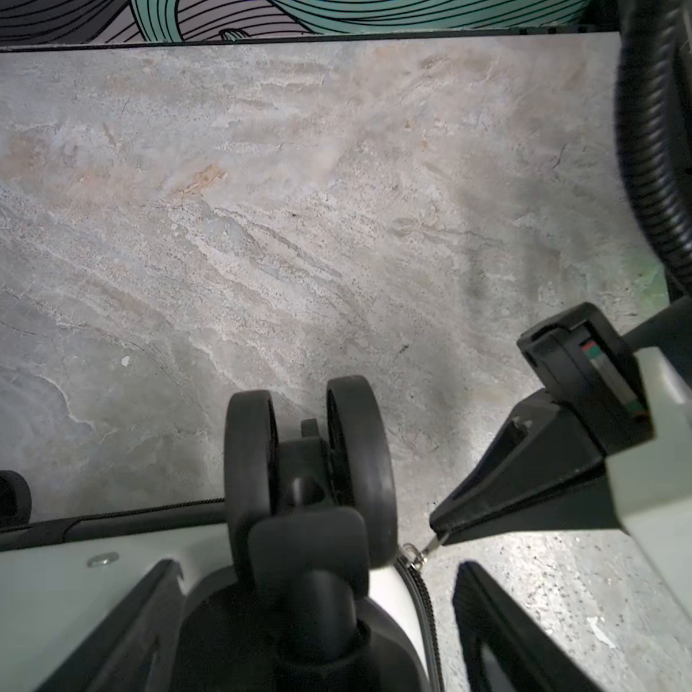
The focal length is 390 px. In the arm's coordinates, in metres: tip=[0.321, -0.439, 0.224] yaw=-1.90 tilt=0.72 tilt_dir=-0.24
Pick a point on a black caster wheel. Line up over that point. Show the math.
Black caster wheel: pixel (248, 488)
Spot straight below the gripper: (321, 559)
Gap right in the picture ≈ -0.022 m
Gap up in the picture ≈ 0.017 m
Picture right, in the arm's axes = (cos(yaw), sin(yaw)) = (cos(-1.90), sin(-1.90)) = (-0.323, -0.946)
Picture up, in the arm's axes = (-sin(yaw), cos(yaw)) = (0.946, -0.323)
Move = gap right * picture right + gap up * picture up = -0.022 * (-0.323, -0.946) + 0.017 * (0.946, -0.323) = (0.023, 0.015) m
New position = tip + move = (0.321, -0.439) + (0.023, 0.015) = (0.344, -0.424) m
Distance to move = sqrt(0.023^2 + 0.015^2) = 0.027 m
Lined up already (within 0.02 m)? 0.027 >= 0.02, so no
